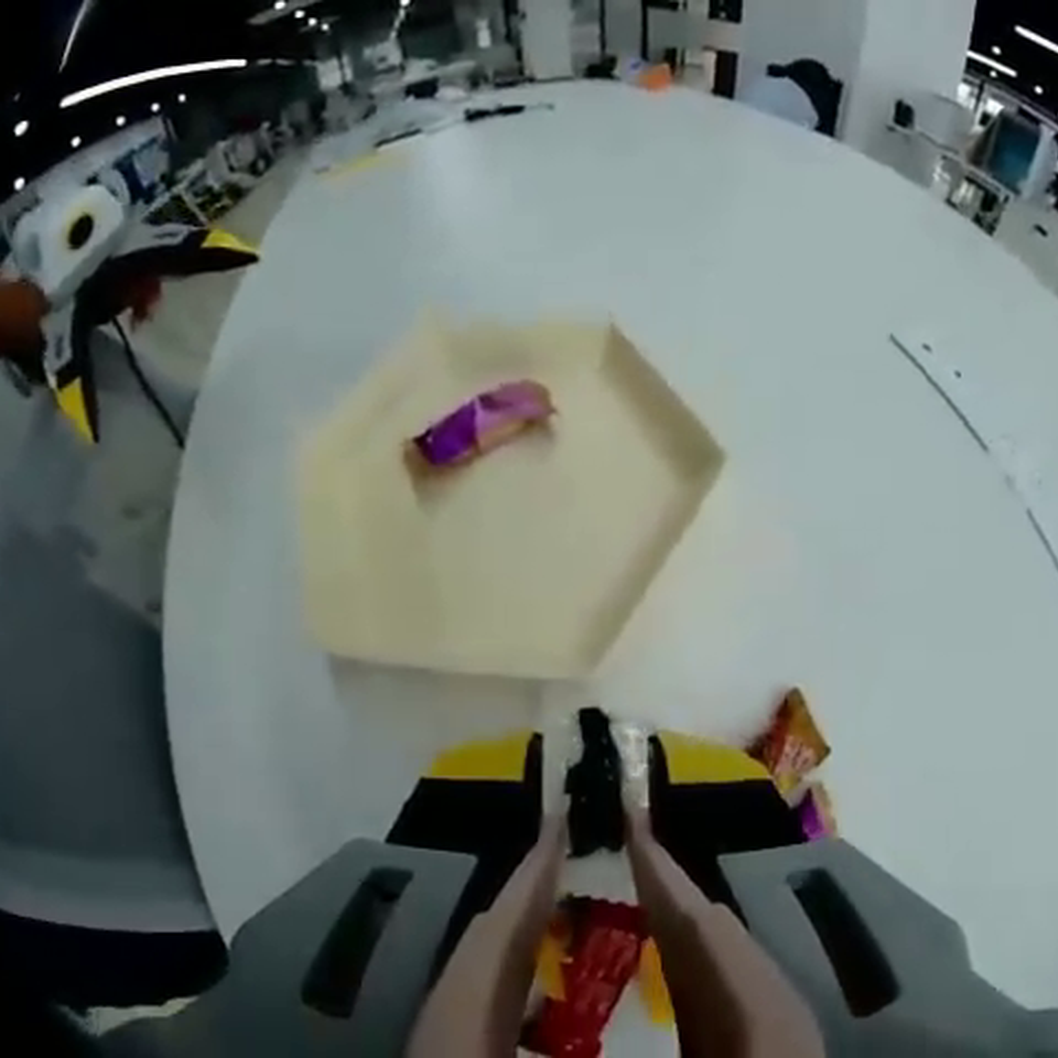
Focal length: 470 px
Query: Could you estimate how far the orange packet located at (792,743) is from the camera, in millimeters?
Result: About 169 mm.
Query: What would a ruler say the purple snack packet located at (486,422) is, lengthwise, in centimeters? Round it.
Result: About 8 cm.
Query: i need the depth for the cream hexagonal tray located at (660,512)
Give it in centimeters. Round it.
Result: About 22 cm.
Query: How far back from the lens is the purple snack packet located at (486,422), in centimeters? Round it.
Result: About 23 cm.
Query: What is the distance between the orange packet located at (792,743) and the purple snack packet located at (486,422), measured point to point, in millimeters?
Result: About 212 mm.
